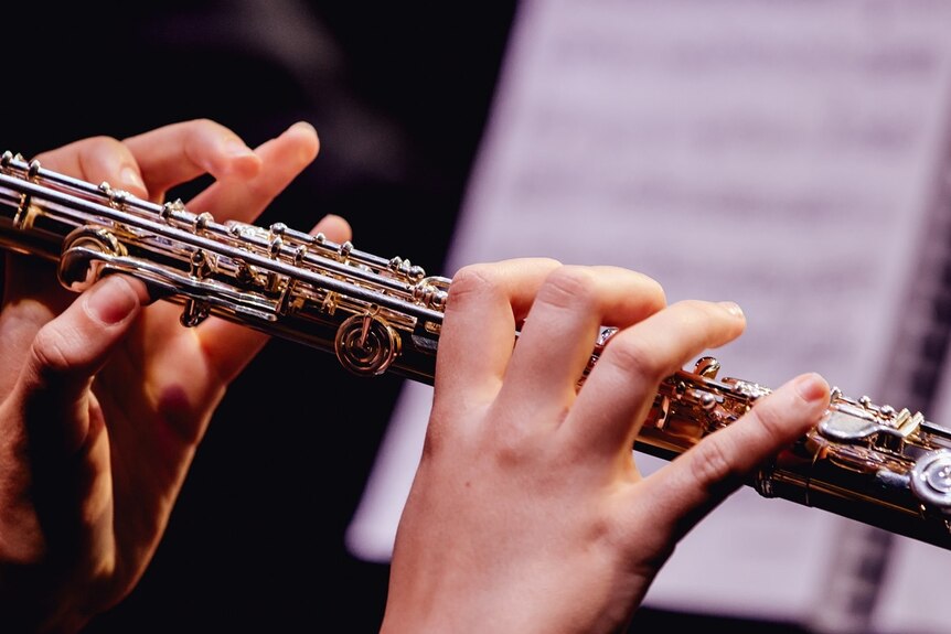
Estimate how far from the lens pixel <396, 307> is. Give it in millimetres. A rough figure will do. 346
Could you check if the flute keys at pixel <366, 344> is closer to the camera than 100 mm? no
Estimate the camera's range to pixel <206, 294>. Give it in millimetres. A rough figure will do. 360
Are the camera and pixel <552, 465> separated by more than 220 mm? yes
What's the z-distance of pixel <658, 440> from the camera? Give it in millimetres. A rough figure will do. 333
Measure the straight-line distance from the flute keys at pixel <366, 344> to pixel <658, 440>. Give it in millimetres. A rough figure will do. 75
